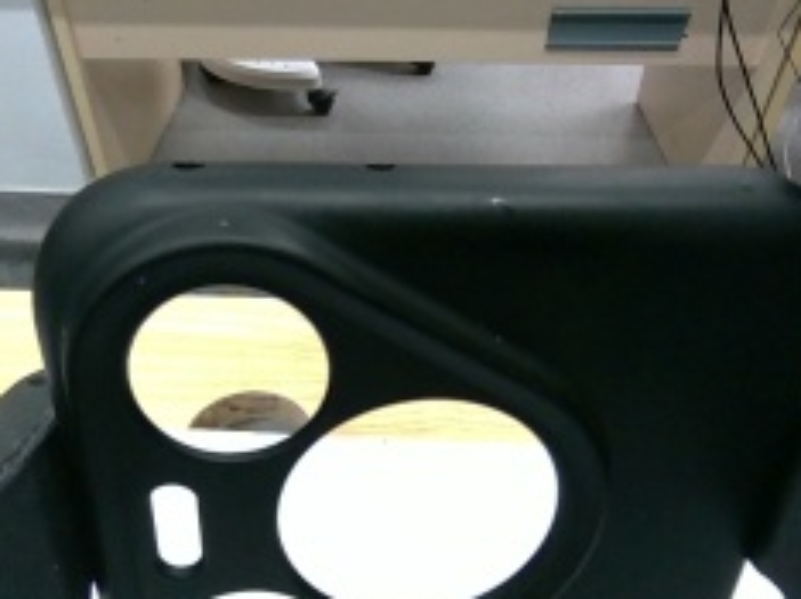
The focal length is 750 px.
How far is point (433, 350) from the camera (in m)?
0.072
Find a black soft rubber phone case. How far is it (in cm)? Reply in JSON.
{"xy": [604, 302], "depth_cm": 7.3}
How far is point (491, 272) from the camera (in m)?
0.071
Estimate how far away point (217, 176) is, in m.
0.072
